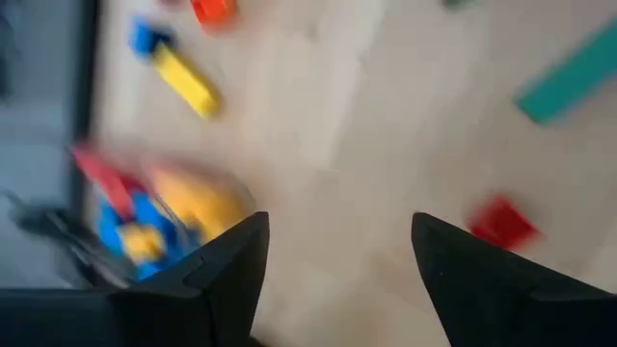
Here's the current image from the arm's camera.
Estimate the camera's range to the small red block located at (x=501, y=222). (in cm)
Around 21.9 cm

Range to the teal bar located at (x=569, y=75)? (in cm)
Around 18.6 cm

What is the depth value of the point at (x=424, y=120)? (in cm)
Around 23.6 cm

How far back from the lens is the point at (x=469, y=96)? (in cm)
Around 22.1 cm

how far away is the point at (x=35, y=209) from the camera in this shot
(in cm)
Around 42.8 cm

